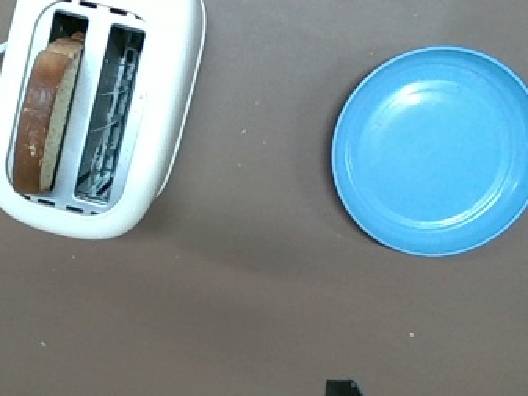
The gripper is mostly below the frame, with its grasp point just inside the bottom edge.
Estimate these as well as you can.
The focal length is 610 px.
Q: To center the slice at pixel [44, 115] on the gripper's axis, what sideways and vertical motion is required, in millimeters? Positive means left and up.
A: [79, 74]
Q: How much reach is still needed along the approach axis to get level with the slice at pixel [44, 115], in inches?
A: 8.7
